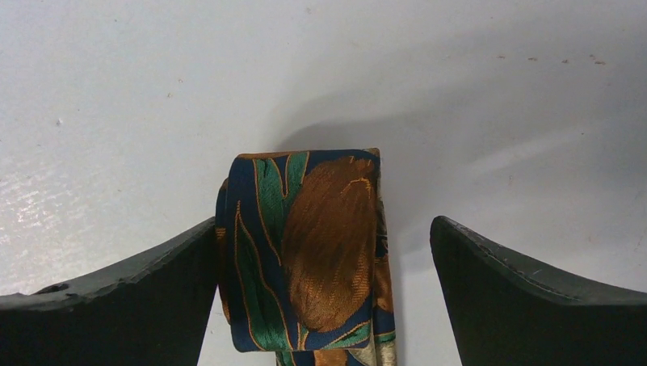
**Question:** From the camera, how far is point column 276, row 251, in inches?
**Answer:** Approximately 4.8 inches

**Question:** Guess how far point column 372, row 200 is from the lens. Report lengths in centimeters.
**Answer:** Approximately 12.2 centimeters

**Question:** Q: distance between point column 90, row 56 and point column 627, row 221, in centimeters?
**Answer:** Approximately 27.3 centimeters

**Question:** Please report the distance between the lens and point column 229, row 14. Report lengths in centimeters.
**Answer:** Approximately 15.1 centimeters

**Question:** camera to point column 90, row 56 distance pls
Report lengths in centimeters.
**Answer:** Approximately 15.5 centimeters

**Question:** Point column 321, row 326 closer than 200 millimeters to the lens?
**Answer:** Yes

